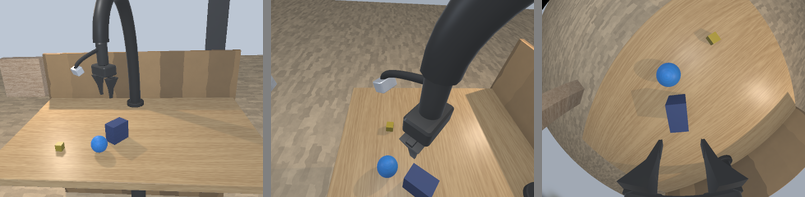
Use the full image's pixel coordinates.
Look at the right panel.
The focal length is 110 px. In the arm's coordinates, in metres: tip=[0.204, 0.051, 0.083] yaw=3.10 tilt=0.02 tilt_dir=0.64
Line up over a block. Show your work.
Block: pixel (677, 113)
Going straight down, the gripper lands at: (681, 108)
Error right in the image ≈ -0.011 m
Error up in the image ≈ -0.013 m
Image right, in the arm's axes = (cos(yaw), sin(yaw)) = (cos(3.10), sin(3.10)) = (-0.999, 0.042)
Image up, in the arm's axes = (-sin(yaw), cos(yaw)) = (-0.042, -0.999)
Move = error right * image right + error up * image up = -0.011 * (-0.999, 0.042) + (-0.013) * (-0.042, -0.999) = (0.012, 0.013) m
New position = tip + move = (0.204, 0.051) + (0.012, 0.013) = (0.216, 0.064) m
Length of the move = sqrt(0.012^2 + 0.013^2) = 0.018 m
Lined up before moving (within 0.02 m)? 0.018 < 0.02, so yes
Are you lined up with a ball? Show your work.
Ball: pixel (668, 74)
Going straight down, the gripper lands at: (681, 108)
Error right in the image ≈ -0.028 m
Error up in the image ≈ 0.077 m
Image right, in the arm's axes = (cos(yaw), sin(yaw)) = (cos(3.10), sin(3.10)) = (-0.999, 0.042)
Image up, in the arm's axes = (-sin(yaw), cos(yaw)) = (-0.042, -0.999)
Move = error right * image right + error up * image up = -0.028 * (-0.999, 0.042) + 0.077 * (-0.042, -0.999) = (0.025, -0.078) m
New position = tip + move = (0.204, 0.051) + (0.025, -0.078) = (0.229, -0.027) m
Length of the move = sqrt(0.025^2 + (-0.078)^2) = 0.082 m
Lined up (within 0.02 m)? 0.082 >= 0.02, so no
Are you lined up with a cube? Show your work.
Cube: pixel (713, 38)
Going straight down, the gripper lands at: (681, 108)
Error right in the image ≈ 0.084 m
Error up in the image ≈ 0.173 m
Image right, in the arm's axes = (cos(yaw), sin(yaw)) = (cos(3.10), sin(3.10)) = (-0.999, 0.042)
Image up, in the arm's axes = (-sin(yaw), cos(yaw)) = (-0.042, -0.999)
Move = error right * image right + error up * image up = 0.084 * (-0.999, 0.042) + 0.173 * (-0.042, -0.999) = (-0.091, -0.169) m
New position = tip + move = (0.204, 0.051) + (-0.091, -0.169) = (0.113, -0.118) m
Length of the move = sqrt((-0.091)^2 + (-0.169)^2) = 0.192 m
Lined up (within 0.02 m)? 0.192 >= 0.02, so no
